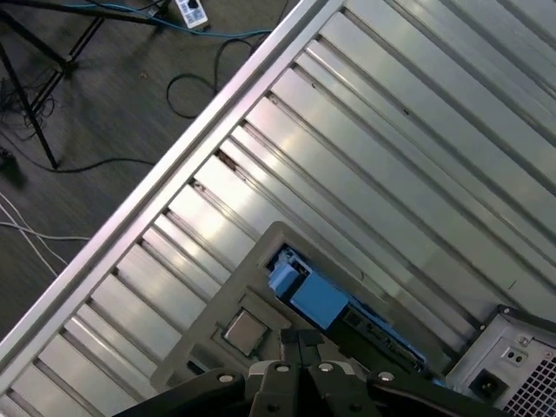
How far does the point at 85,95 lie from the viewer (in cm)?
119.0

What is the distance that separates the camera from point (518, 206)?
1.175ft

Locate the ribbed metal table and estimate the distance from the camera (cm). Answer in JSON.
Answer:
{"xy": [391, 174], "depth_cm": 35.7}

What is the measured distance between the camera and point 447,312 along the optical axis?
0.353 meters

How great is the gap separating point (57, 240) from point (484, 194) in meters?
1.279

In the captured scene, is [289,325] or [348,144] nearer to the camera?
[289,325]

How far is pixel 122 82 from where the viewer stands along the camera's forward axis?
3.918 ft

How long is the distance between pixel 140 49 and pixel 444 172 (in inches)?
46.68

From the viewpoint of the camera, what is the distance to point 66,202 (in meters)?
1.184

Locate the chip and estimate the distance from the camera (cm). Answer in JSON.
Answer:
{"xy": [245, 329], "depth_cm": 33.2}

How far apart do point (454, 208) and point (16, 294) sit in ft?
4.561

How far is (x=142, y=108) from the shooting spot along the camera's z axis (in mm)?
1194

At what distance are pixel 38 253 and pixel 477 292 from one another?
1321 millimetres

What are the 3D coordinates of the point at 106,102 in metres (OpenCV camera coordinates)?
(-0.590, -0.385, 1.192)

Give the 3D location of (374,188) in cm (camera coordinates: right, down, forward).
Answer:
(10.3, -2.4, 35.8)

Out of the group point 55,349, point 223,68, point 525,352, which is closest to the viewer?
point 525,352

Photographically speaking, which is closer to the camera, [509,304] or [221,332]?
[221,332]

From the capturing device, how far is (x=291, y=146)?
35.8 centimetres

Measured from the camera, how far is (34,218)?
1182 millimetres
